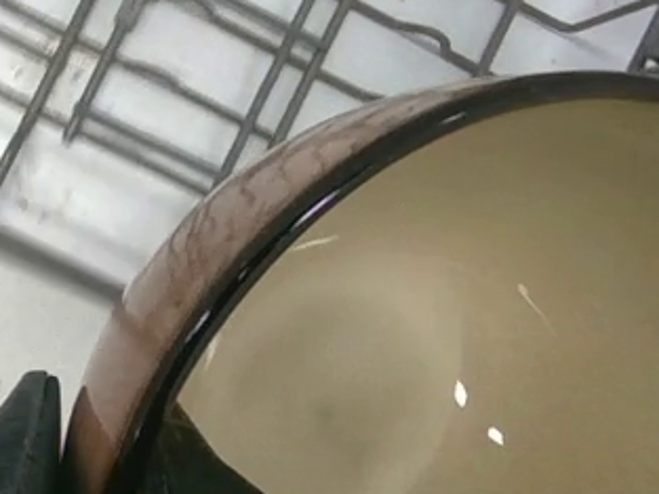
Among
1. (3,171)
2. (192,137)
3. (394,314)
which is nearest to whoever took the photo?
(394,314)

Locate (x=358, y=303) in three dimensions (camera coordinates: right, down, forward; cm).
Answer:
(0.5, 1.1, 18.4)

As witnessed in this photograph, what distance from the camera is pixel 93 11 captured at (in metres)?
0.321

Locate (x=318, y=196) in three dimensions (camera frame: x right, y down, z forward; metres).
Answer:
(-0.002, -0.006, 0.108)

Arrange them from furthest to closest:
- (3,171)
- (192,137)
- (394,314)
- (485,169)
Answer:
1. (192,137)
2. (3,171)
3. (394,314)
4. (485,169)

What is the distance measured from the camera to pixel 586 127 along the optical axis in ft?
0.495

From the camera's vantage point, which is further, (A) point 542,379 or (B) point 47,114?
(B) point 47,114

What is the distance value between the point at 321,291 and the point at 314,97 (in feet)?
0.585

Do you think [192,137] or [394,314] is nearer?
[394,314]

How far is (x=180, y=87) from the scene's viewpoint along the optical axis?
0.329 m

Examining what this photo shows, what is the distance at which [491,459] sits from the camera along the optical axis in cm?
19.3

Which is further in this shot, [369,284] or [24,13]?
[24,13]

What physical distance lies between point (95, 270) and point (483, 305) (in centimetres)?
17.8

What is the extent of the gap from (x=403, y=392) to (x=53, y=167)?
179 mm

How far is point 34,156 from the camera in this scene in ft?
1.037

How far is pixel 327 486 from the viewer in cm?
19.0

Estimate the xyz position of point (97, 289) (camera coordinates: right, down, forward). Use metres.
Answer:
(-0.084, 0.015, 0.325)

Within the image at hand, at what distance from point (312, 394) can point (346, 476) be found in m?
0.020

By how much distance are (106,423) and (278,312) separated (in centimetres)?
7.4

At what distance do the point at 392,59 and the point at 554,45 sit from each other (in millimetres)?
64

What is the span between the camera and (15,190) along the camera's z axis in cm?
31.4

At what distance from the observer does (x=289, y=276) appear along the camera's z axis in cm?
17.8

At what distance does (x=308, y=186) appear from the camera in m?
0.110
